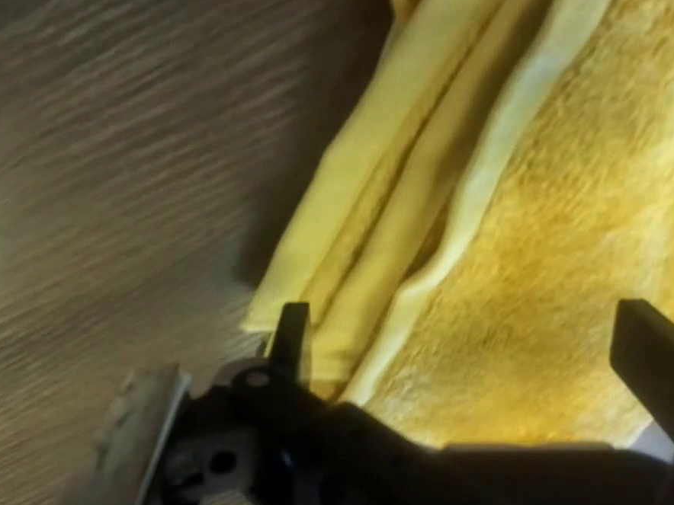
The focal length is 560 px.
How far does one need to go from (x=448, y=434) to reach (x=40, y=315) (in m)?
0.15

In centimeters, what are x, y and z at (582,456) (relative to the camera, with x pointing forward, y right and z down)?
(9.1, 4.1, 3.4)

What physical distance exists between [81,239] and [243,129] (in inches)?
2.23

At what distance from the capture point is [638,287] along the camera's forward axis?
0.18 meters

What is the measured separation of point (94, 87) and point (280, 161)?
1.89 inches

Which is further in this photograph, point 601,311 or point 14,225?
point 601,311

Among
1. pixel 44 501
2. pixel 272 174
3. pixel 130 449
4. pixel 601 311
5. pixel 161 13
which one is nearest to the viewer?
pixel 130 449

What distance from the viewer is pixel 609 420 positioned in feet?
0.73

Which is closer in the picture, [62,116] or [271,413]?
[271,413]

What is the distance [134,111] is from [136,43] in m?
0.02

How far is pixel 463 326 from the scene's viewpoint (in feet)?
0.62

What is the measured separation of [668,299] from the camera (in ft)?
0.61

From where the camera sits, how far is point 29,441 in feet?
0.68

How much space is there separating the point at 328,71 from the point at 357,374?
9.6cm

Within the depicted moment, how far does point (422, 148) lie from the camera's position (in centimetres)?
15.2

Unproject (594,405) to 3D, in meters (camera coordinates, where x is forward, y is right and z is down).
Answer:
(0.216, 0.103, 0.061)

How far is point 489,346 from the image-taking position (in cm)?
19.6

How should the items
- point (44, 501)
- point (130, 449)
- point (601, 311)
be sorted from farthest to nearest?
point (44, 501) > point (601, 311) > point (130, 449)

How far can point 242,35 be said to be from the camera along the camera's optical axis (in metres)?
0.14

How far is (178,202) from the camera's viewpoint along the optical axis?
0.525ft

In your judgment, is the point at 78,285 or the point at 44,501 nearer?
the point at 78,285

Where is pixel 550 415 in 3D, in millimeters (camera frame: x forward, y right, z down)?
(215, 84, 64)

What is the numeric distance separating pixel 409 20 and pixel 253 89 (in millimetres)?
42
